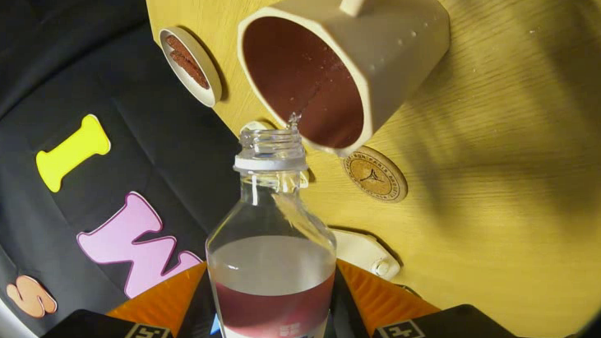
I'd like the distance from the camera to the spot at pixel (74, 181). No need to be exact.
around 599 millimetres
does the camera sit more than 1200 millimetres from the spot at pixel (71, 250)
no
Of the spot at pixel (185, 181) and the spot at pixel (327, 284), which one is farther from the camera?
the spot at pixel (185, 181)
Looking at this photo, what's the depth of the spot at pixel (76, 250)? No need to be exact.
around 560 millimetres
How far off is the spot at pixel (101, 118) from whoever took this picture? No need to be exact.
around 656 millimetres
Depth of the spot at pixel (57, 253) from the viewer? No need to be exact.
around 536 millimetres
